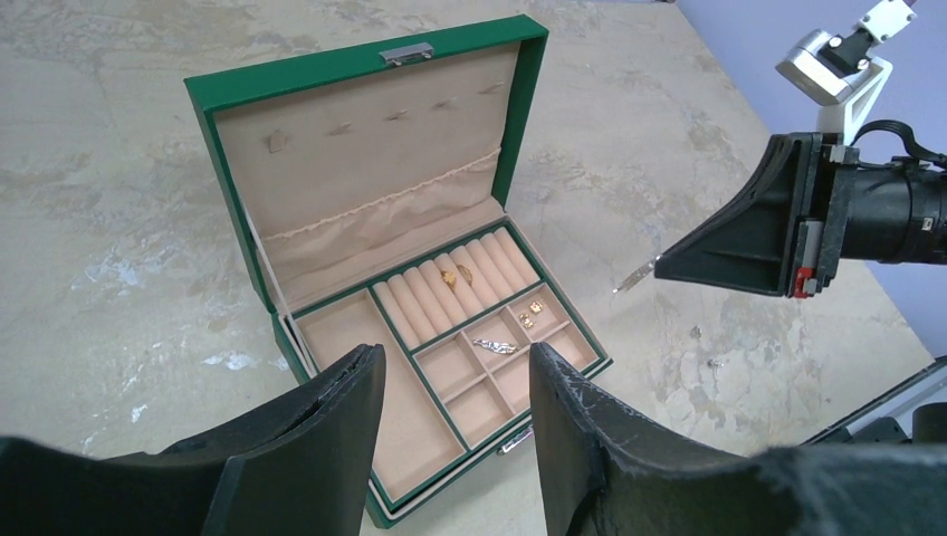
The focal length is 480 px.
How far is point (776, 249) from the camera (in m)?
0.302
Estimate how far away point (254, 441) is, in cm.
7.2
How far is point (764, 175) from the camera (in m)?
0.297
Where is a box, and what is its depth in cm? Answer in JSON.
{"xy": [363, 136], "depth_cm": 31.2}
